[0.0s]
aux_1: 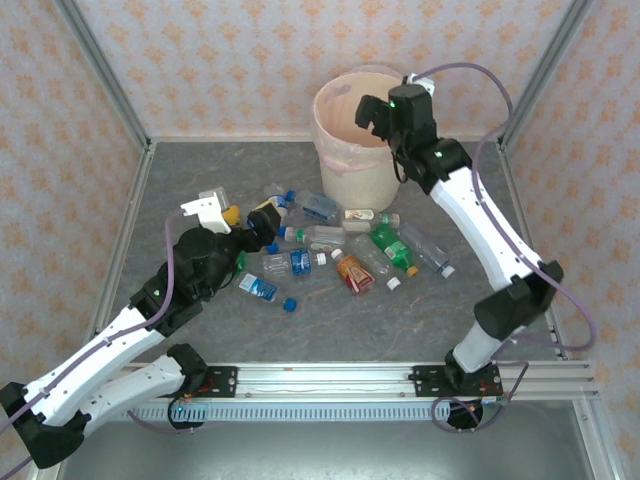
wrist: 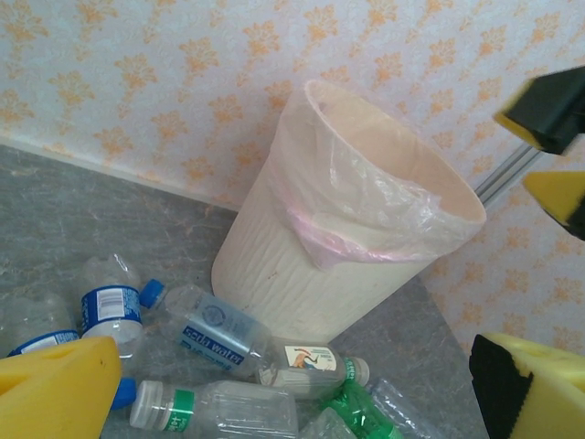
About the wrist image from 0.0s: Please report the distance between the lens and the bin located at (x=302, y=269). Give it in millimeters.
Roughly 393 millimetres
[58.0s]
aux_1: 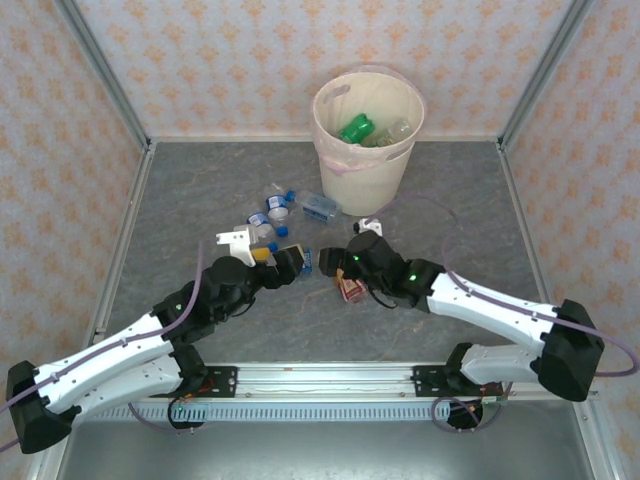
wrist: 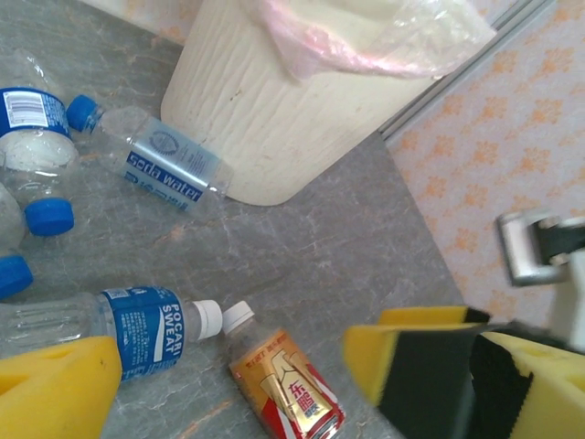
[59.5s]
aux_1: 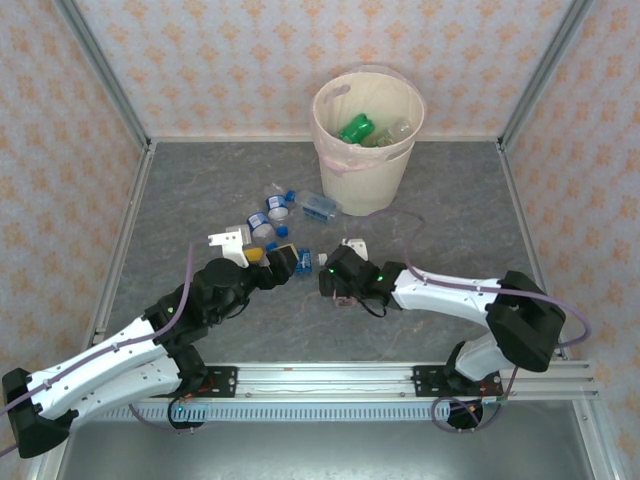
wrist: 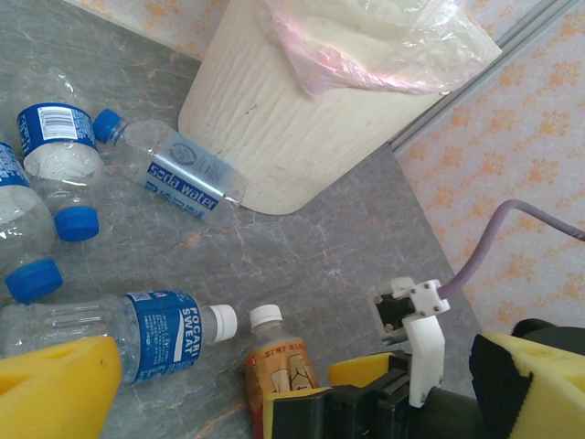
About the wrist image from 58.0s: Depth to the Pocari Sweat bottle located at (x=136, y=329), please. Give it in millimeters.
Roughly 231 millimetres
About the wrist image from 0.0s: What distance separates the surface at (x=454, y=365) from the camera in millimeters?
Roughly 698 millimetres
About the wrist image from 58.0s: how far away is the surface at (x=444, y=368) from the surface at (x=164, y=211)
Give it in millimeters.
Roughly 304 millimetres
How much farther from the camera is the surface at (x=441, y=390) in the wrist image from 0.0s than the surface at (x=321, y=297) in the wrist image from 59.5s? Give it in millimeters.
171 millimetres
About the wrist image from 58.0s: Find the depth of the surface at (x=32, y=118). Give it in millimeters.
Roughly 273 millimetres
